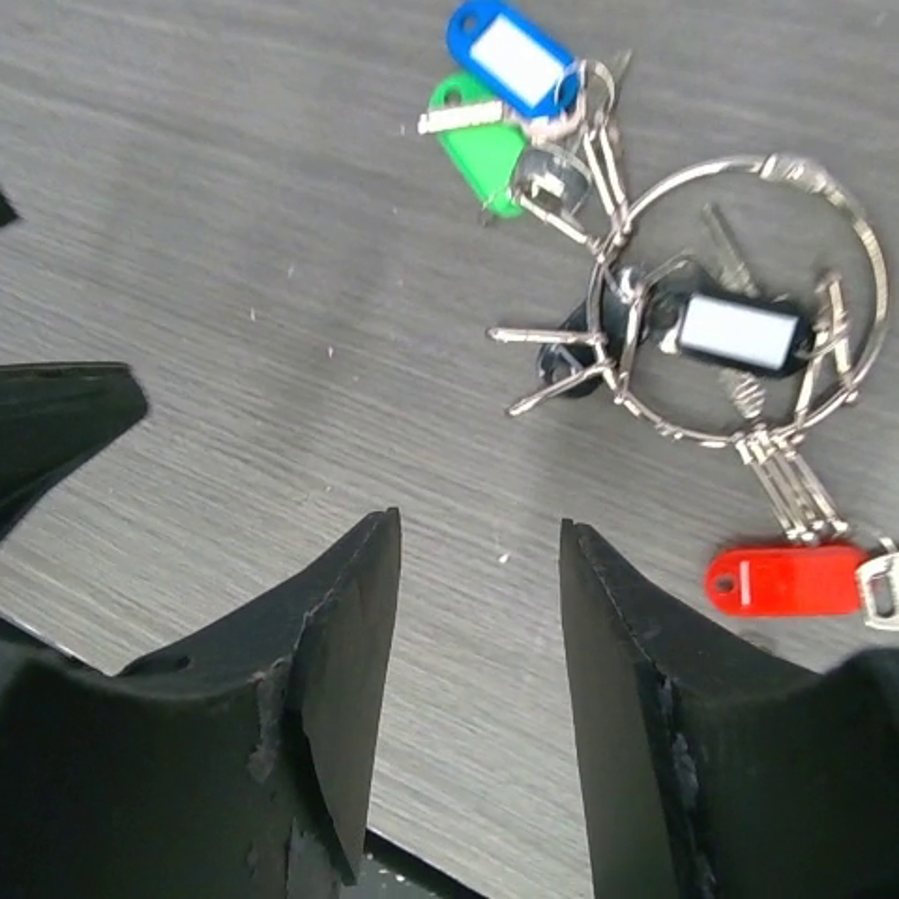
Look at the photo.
Keeping the blue tag at (493, 42) visible while masking the red-headed key at (759, 581), from which side of the image should a card slide in: right or left? Right.
Would a hand coming straight in from the right edge of the frame pass the red-headed key at (759, 581)'s horizontal position before reaching the blue tag at (493, 42)'s? Yes.
